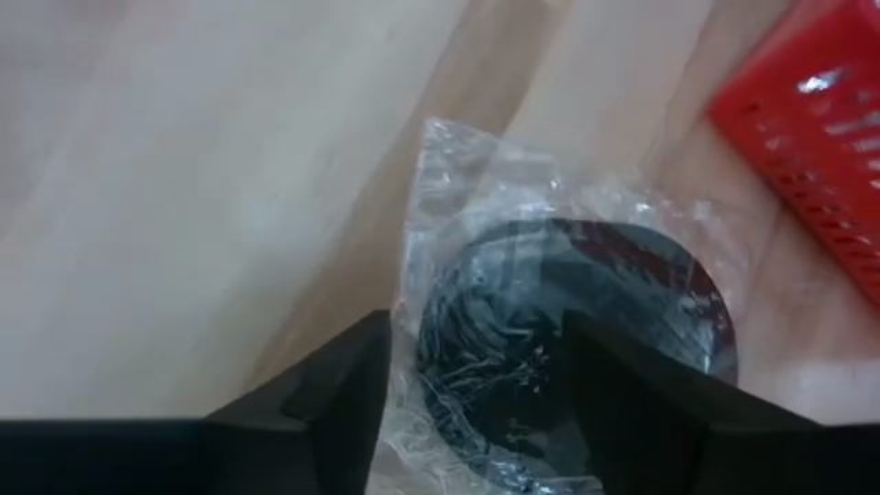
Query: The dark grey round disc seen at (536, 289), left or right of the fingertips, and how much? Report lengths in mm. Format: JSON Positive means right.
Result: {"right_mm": 16}
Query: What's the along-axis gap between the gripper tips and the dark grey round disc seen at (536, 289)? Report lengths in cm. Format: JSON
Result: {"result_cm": 1.7}
